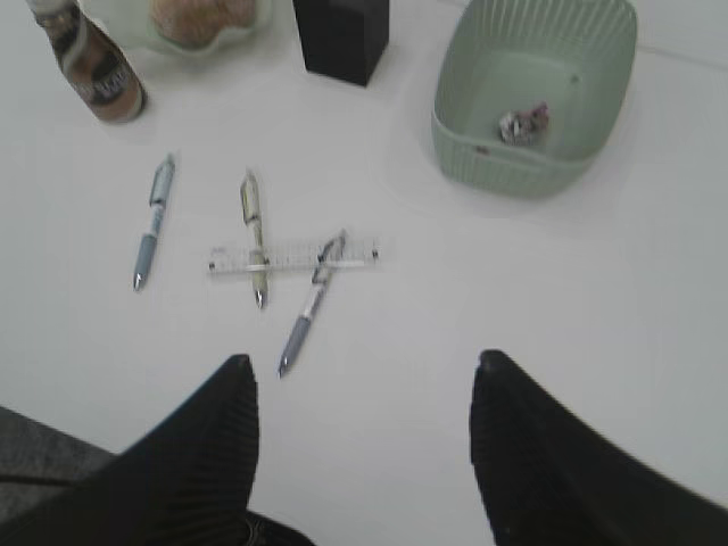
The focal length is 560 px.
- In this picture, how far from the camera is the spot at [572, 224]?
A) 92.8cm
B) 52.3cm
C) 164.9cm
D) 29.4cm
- B
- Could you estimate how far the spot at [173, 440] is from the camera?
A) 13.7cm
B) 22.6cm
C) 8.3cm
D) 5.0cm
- C
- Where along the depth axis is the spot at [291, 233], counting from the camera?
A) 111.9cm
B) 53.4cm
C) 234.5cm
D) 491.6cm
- B
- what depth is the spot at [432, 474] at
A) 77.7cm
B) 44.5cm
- B
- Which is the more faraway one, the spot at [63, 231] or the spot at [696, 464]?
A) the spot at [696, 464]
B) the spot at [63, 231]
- B
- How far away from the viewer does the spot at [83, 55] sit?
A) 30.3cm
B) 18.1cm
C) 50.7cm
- C
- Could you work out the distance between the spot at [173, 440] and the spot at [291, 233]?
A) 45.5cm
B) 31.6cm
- A
